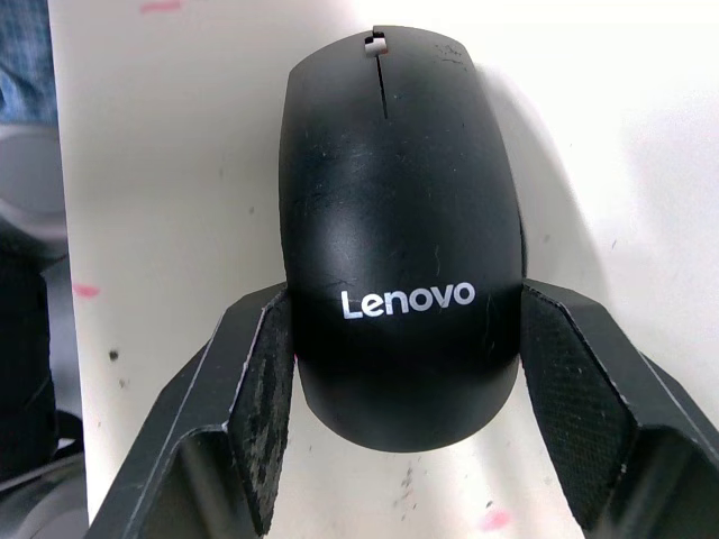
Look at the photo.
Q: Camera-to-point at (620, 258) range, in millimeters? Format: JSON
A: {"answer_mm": 136}
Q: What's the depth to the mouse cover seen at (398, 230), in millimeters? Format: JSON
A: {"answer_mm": 86}
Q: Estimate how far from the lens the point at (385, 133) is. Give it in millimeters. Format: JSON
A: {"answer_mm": 93}
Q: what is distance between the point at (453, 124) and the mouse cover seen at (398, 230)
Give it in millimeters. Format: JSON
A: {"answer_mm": 29}
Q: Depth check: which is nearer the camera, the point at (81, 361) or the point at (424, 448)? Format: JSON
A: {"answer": "point at (424, 448)"}
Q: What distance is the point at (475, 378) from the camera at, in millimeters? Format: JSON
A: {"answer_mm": 87}
